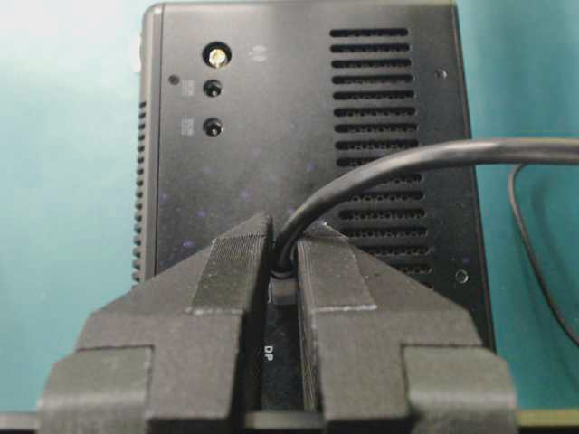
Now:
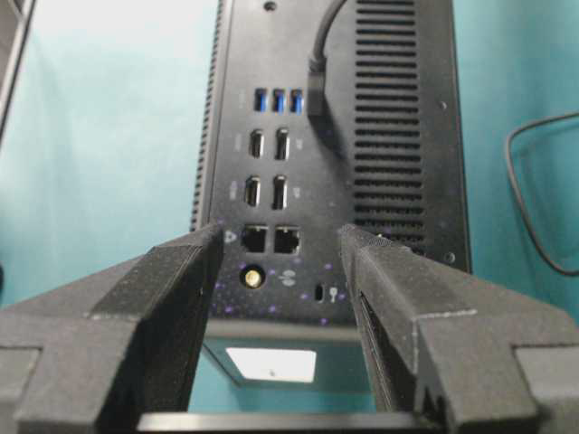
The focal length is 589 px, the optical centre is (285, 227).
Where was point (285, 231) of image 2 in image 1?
out of view
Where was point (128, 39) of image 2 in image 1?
[27, 36]
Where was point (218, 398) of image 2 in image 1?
out of view
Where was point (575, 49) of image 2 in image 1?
out of view
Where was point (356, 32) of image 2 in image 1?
[339, 140]
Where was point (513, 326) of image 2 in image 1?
on the gripper
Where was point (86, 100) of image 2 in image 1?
out of view
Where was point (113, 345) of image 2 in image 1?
on the gripper
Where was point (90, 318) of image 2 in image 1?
on the gripper
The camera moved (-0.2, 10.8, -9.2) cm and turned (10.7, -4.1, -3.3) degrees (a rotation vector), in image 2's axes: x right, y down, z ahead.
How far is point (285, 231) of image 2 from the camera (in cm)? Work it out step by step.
In image 1: out of view, so can't triangulate
Depth by eye: about 26.0 cm
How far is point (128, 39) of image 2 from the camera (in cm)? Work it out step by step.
In image 1: (27, 36)
Lens distortion: small
Without the rotation = (27, 36) rotated by (-10.7, 4.1, 3.3) degrees = (93, 143)
Disparity in y = 143 - 39 = 104 px
Pixels from centre = 143 - 227 = -84 px
Depth = (focal length * move down - pixels from centre * move ahead) / disparity = (589 * 10.8 - (-84) * (-9.2)) / 104 = (6361.2 - 772.8) / 104 = 5588.4 / 104 = 53.7 cm
